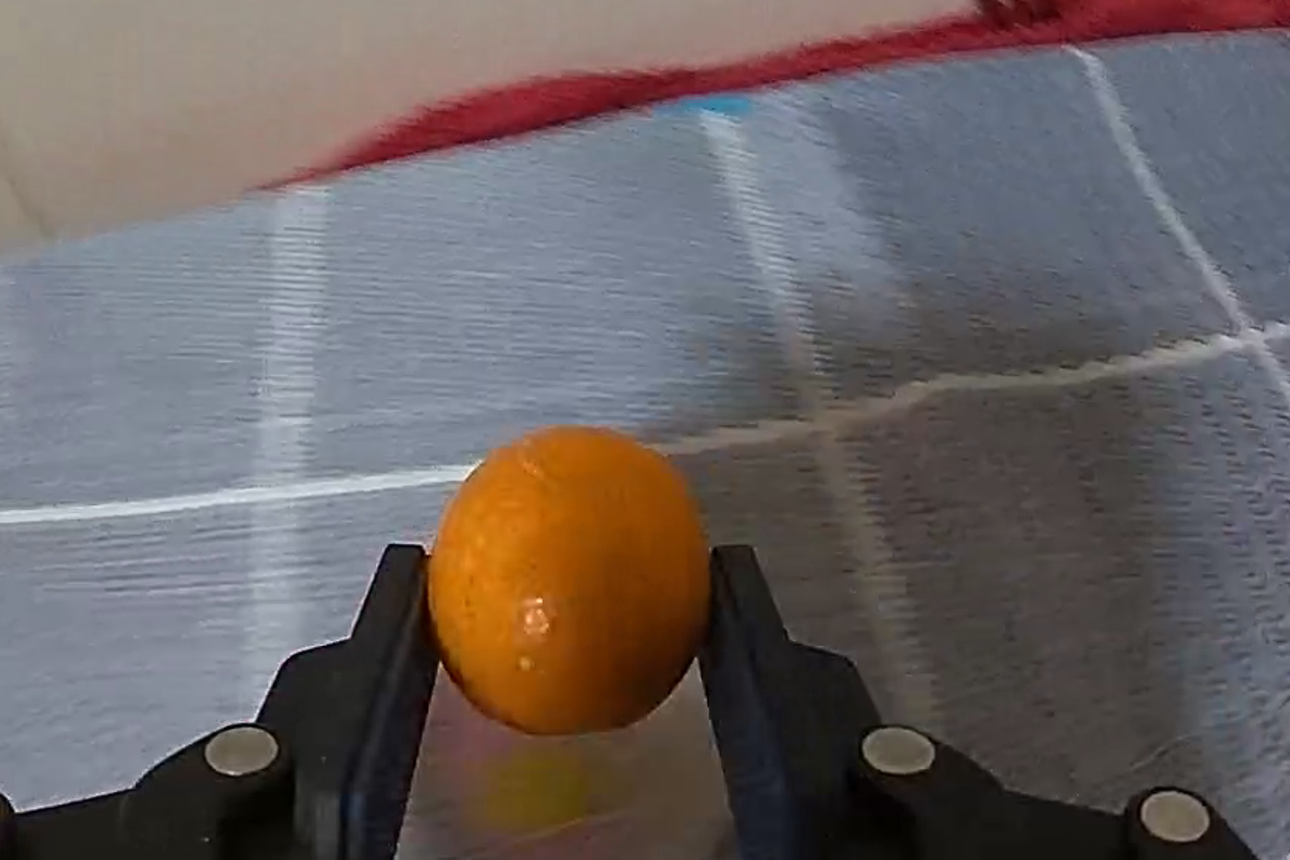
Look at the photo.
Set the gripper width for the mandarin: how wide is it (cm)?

3.0

